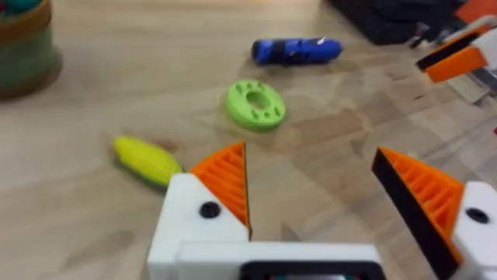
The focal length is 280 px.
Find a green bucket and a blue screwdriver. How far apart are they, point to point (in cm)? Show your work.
Green bucket: at (22, 47), depth: about 26.0 cm
Blue screwdriver: at (296, 50), depth: about 49.7 cm
Difference across the image: about 30.3 cm
Depth difference = 49.7 - 26.0 = 23.7 cm
Total distance = sqrt(difference across the image^2 + depth difference^2) = sqrt(30.3^2 + 23.7^2) = 38.5 cm
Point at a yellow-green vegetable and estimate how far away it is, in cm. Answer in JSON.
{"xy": [146, 160], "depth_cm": 28.2}
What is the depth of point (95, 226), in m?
0.26
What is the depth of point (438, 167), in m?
0.51
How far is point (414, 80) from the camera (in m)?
0.69
